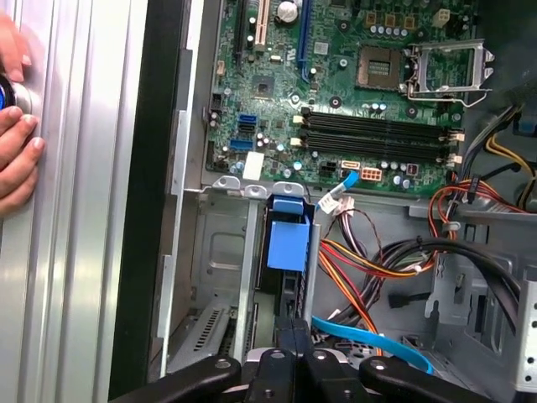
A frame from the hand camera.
- depth of the green board: 32 centimetres
- width of the chip located at (x=379, y=66) in scene: 4 centimetres
